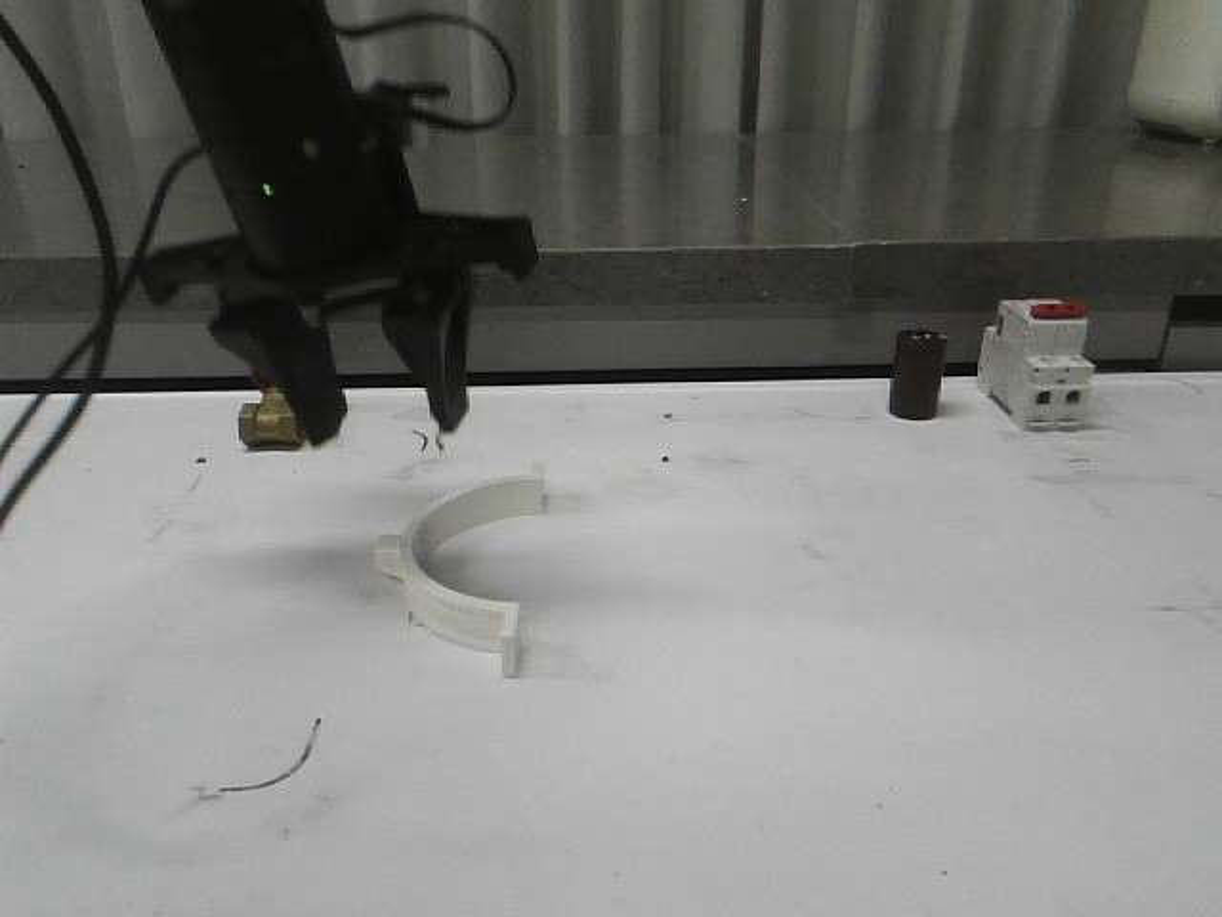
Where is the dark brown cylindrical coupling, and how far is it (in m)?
(915, 377), 0.578 m
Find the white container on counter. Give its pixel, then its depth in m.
(1177, 77), 1.013 m
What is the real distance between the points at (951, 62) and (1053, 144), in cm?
17.2
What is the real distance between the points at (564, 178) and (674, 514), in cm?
85.7
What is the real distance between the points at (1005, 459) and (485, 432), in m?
0.310
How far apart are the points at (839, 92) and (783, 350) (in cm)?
73.4
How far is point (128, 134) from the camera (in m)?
1.258
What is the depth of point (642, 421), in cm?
60.5
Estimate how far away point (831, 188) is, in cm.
128.9
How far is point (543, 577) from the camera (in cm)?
43.6
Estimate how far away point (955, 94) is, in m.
1.208
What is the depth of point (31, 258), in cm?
62.2
